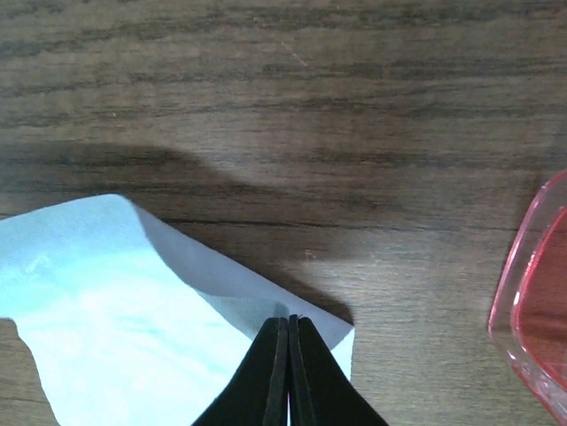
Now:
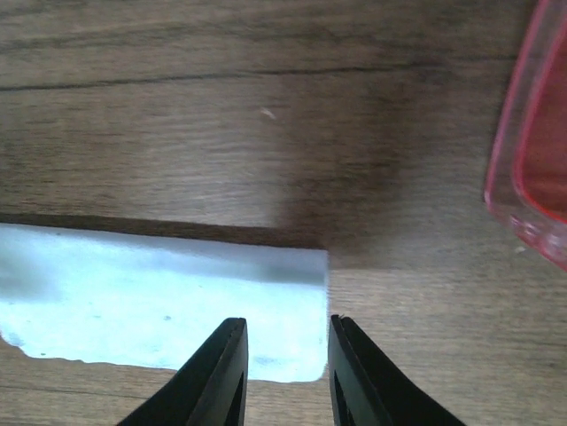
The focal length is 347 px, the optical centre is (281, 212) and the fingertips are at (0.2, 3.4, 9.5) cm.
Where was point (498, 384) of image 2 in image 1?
out of view
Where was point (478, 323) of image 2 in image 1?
[479, 422]
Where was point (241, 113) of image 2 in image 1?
[287, 251]
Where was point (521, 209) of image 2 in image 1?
[516, 348]
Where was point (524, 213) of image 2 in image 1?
[519, 352]
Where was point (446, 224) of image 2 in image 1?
[454, 344]
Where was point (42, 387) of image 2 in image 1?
out of view
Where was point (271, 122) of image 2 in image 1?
[312, 260]
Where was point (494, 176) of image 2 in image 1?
[496, 312]
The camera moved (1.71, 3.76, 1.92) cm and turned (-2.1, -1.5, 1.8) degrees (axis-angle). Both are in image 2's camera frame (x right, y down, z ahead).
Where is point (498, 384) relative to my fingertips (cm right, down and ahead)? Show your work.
Match in image 1: out of view, so can't triangulate
Depth by eye ≈ 12.8 cm
Right of the camera = (x - centre x) × depth / focal length = (498 - 281) × 12.8 / 347 = 8.0 cm
Down from the camera = (y - centre y) × depth / focal length = (384 - 212) × 12.8 / 347 = 6.3 cm
From the fingertips = (right, down, depth) - fingertips = (8.0, 6.3, 12.8) - (0.2, 3.4, 9.5) = (7.8, 2.9, 3.3) cm
Would the fingertips close on that exact spot? no
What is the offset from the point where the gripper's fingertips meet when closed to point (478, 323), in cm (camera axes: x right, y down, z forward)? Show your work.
Match in image 1: (479, 422)
Lens distortion: small
Without the rotation = (479, 422) rotated by (2.1, 1.5, -1.8) degrees = (493, 402)
Shift in y = 402 - 323 = 79 px
Pixels from centre = 402 - 212 = 190 px
Depth = (focal length × move down - pixels from centre × move ahead) / shift = (347 × 3.76 - 190 × 1.92) / 79 = (1304.72 - 364.8) / 79 = 939.92 / 79 = 11.9 cm
Right of the camera = (x - centre x) × depth / focal length = (478 - 281) × 11.9 / 347 = 6.8 cm
Down from the camera = (y - centre y) × depth / focal length = (323 - 212) × 11.9 / 347 = 3.8 cm
From the fingertips = (right, down, depth) - fingertips = (6.8, 3.8, 11.9) - (0.2, 3.4, 9.5) = (6.6, 0.4, 2.4) cm
Would the fingertips close on that exact spot? no
